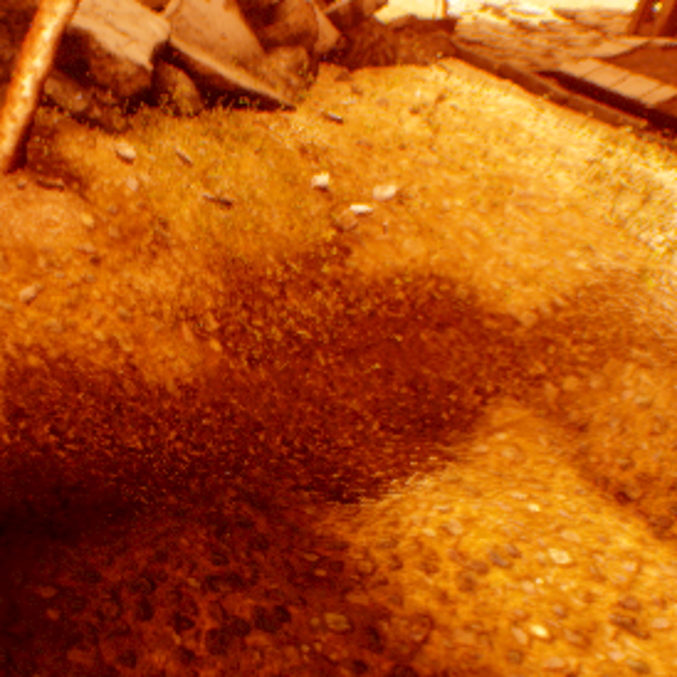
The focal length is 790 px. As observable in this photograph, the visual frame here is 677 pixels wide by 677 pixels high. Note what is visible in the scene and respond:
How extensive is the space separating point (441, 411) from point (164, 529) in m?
5.30

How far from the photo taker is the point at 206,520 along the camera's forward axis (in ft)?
30.7

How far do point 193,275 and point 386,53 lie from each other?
447 inches

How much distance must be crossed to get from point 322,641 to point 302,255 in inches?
248

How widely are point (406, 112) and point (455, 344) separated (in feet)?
20.1

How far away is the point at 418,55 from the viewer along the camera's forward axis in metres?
22.0

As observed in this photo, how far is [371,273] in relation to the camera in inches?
519

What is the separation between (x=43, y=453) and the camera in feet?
28.2

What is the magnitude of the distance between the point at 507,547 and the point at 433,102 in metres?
11.0

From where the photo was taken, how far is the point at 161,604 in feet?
26.0

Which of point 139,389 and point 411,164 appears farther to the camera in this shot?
point 411,164

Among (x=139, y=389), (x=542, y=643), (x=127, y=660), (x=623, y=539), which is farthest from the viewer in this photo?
(x=623, y=539)

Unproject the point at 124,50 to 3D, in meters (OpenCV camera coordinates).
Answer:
(-3.27, -4.23, 12.24)

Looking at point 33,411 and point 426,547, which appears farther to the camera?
point 426,547

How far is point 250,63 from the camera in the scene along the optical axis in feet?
53.6

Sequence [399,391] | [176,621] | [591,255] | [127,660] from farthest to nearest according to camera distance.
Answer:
[591,255]
[399,391]
[176,621]
[127,660]

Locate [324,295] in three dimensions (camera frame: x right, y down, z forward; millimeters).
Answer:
(-302, -596, 12573)

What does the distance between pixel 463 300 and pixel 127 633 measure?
805 cm

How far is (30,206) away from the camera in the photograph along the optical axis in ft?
34.8

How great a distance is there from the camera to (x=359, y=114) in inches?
646

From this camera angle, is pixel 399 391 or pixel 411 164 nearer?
pixel 399 391

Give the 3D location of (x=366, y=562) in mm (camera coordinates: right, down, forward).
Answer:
(323, 2787, 9769)

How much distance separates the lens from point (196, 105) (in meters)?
13.6
